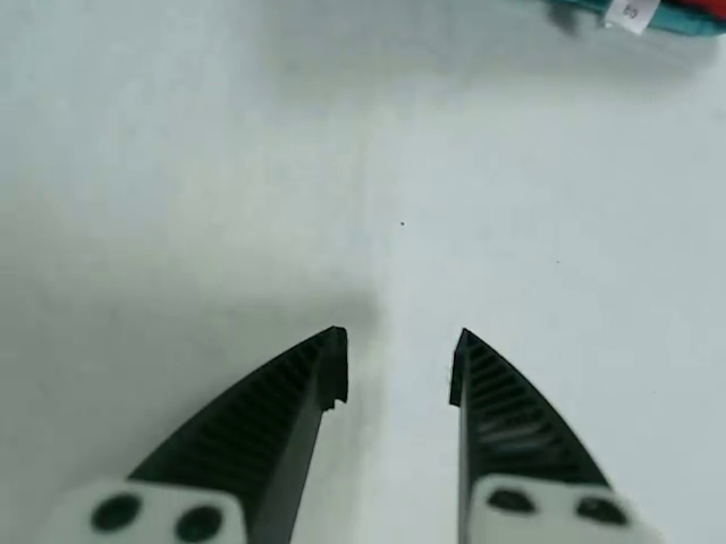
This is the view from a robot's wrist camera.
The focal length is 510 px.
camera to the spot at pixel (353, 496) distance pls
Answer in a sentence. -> In camera coordinates, the spot at pixel (353, 496) has a depth of 140 mm.
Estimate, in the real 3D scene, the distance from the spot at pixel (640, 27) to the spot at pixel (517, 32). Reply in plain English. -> Straight-line distance, the spot at pixel (640, 27) to the spot at pixel (517, 32): 37 mm.
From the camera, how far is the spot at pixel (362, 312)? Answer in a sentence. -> The spot at pixel (362, 312) has a depth from the camera of 144 mm.
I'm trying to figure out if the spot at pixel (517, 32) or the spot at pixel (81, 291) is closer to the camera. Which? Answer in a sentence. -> The nearer to the camera, of the spot at pixel (517, 32) and the spot at pixel (81, 291), is the spot at pixel (81, 291).
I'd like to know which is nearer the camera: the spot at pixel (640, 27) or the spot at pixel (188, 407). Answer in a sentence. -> The nearer to the camera, of the spot at pixel (640, 27) and the spot at pixel (188, 407), is the spot at pixel (188, 407).
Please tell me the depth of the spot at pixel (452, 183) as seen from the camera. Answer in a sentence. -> In this image, the depth of the spot at pixel (452, 183) is roughly 156 mm.
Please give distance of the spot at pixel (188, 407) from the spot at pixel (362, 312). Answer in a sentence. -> The distance of the spot at pixel (188, 407) from the spot at pixel (362, 312) is about 51 mm.
